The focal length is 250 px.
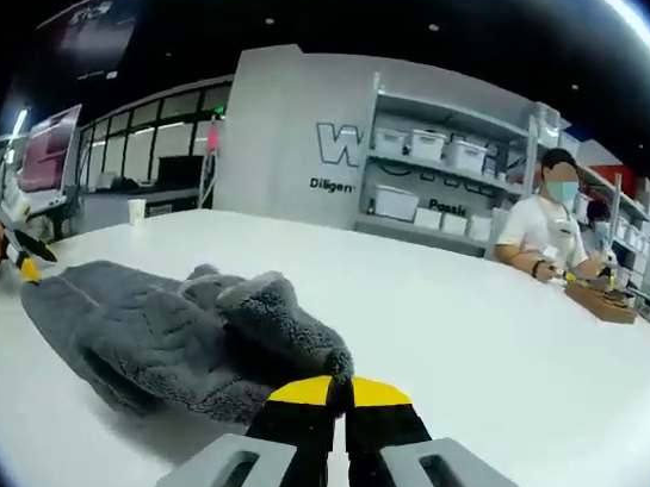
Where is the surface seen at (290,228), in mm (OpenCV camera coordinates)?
(-123, -56, 898)

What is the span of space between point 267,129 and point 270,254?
2.364 metres

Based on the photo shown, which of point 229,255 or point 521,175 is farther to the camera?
point 521,175

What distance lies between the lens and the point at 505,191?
220.3 cm

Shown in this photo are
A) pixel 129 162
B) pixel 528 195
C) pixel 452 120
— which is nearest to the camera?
pixel 528 195

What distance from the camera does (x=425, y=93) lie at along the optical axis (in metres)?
2.223

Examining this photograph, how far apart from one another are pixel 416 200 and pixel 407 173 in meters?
0.457

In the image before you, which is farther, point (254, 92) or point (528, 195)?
point (254, 92)

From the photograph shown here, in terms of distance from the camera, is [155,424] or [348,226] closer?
[155,424]

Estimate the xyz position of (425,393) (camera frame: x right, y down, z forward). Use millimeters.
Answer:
(98, 146, 202)

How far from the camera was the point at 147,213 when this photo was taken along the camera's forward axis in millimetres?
1906

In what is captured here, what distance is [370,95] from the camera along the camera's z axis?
92.72 inches

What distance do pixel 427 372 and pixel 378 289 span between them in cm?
22.4

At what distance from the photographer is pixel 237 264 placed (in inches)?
18.75

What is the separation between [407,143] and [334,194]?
94.4 centimetres

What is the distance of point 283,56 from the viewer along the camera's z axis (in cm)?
232.2

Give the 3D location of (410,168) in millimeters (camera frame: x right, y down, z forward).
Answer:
(879, -789, 2430)

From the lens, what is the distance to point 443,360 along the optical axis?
0.257m

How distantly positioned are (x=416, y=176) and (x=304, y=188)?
1.190 metres

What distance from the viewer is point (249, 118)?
2.491m

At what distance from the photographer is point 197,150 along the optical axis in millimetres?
3290

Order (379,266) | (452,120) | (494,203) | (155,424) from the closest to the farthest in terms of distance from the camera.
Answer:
(155,424) < (379,266) < (452,120) < (494,203)

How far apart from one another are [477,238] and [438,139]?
0.996 metres
